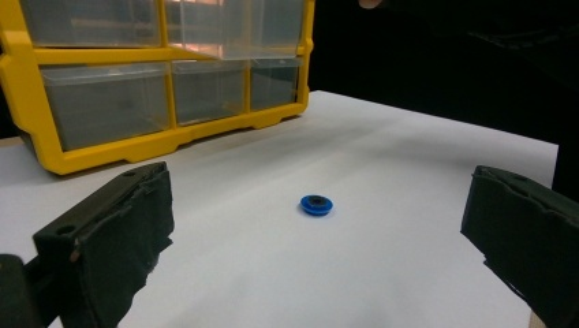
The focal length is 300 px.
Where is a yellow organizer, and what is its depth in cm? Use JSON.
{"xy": [47, 70], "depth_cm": 25.2}
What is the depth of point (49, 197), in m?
0.256
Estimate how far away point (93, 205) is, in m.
0.069
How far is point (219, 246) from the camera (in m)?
0.218
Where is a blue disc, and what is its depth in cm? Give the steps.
Location: (316, 204)
Endpoints: (301, 205), (332, 205)
Apparent span = 332 - 301 = 31 px
Real span: about 2.8 cm
Distance = focal length * real span / apparent span = 300 * 2.8 / 31 = 27.1 cm
